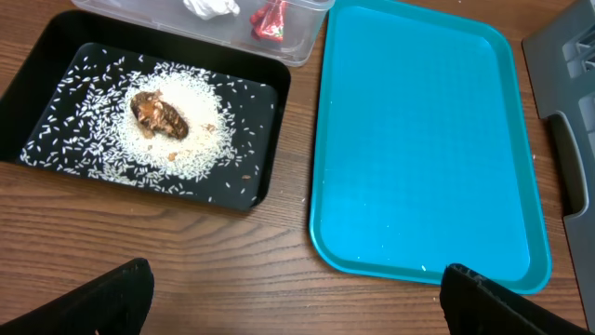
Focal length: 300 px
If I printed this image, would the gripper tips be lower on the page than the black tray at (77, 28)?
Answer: Yes.
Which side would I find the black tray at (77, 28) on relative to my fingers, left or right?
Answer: The black tray at (77, 28)? left.
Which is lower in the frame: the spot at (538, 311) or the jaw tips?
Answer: In the frame, the spot at (538, 311) appears lower than the jaw tips.
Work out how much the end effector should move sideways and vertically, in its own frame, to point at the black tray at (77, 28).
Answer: Shift 25.5 cm to the left and 6.6 cm up.
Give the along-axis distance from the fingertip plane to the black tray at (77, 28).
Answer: About 30.9 cm along the axis.
